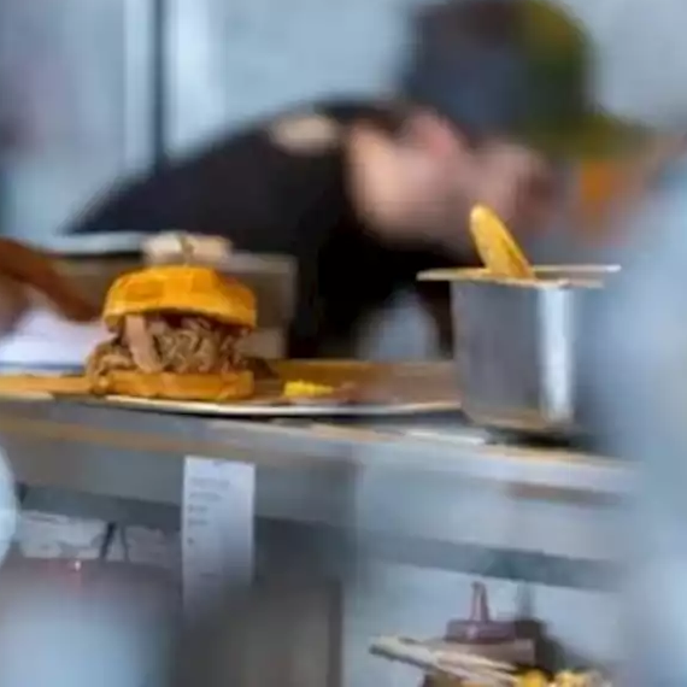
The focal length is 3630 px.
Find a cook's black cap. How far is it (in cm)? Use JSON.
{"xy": [512, 71], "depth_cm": 358.4}
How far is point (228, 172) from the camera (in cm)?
381.7
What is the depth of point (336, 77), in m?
3.958
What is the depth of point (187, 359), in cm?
258.8
